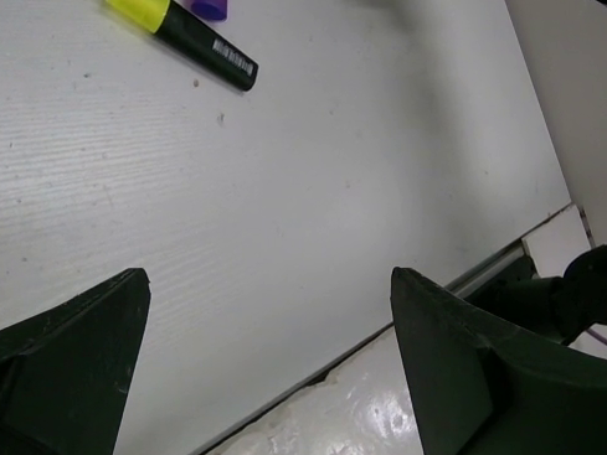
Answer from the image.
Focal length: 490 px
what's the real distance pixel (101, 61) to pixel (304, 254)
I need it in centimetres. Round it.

18 cm

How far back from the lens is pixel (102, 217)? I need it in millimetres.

253 mm

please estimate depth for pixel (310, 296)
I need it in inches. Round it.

13 in

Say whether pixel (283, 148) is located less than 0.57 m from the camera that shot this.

yes

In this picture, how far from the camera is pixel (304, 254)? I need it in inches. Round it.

14 in

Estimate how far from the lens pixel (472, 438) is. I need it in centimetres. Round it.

9 cm

